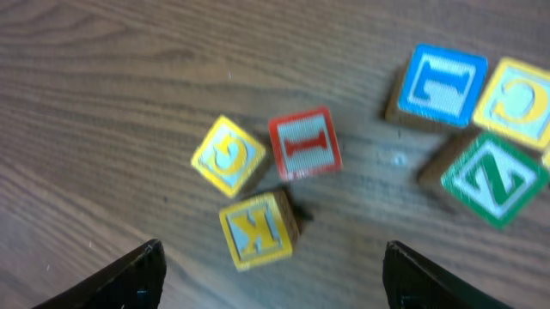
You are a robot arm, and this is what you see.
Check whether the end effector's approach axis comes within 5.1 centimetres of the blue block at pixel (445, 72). no
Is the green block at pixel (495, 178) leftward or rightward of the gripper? Right, no doubt.
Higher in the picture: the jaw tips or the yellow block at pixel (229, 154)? In the picture, the yellow block at pixel (229, 154) appears higher than the jaw tips.
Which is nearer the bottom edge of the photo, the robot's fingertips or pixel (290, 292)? Pixel (290, 292) is nearer the bottom of the photo than the robot's fingertips.
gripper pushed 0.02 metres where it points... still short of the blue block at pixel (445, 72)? yes
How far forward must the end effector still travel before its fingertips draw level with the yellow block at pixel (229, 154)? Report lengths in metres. 0.053 metres more.
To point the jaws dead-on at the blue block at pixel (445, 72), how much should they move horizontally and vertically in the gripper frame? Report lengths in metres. Go 0.074 metres to the right and 0.053 metres up.
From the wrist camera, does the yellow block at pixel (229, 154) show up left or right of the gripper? That's left.
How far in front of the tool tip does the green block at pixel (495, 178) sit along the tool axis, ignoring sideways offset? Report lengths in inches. 1.1 inches.
